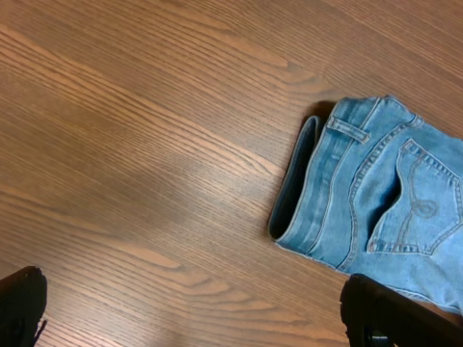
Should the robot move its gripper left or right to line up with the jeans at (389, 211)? right
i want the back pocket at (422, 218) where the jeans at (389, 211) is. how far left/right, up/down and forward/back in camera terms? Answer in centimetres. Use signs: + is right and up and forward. [-5.0, 1.0, -1.1]
